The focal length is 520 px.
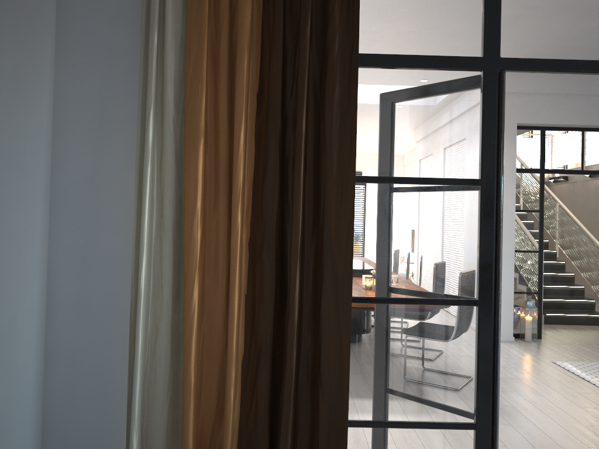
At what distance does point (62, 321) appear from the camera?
197 cm

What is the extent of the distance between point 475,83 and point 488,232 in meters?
0.64

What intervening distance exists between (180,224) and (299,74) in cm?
70

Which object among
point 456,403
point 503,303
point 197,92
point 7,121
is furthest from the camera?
point 503,303

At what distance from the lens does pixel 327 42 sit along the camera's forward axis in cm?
186

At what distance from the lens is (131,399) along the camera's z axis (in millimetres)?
1905

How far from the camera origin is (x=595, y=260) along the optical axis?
312 inches

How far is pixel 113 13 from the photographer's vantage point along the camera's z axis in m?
1.99

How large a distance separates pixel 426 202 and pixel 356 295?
50cm

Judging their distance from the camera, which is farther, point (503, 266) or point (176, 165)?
point (503, 266)

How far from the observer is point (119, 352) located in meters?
1.97

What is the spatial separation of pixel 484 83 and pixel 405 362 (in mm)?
1233

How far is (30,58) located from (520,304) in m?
6.31

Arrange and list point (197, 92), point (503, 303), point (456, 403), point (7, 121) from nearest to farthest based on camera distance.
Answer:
point (7, 121) → point (197, 92) → point (456, 403) → point (503, 303)

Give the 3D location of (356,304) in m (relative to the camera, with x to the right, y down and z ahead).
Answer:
(0.24, 0.40, 2.20)

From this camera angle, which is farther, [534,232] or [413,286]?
[534,232]

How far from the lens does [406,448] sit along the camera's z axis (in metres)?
2.20

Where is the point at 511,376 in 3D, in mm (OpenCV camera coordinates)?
(2012, 1569, 4921)

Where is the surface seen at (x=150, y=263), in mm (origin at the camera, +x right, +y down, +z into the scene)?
(-546, 192, 1902)

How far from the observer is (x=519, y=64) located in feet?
7.27

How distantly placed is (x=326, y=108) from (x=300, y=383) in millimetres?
989

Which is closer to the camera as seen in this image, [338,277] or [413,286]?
[338,277]

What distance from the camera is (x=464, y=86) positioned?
87.5 inches
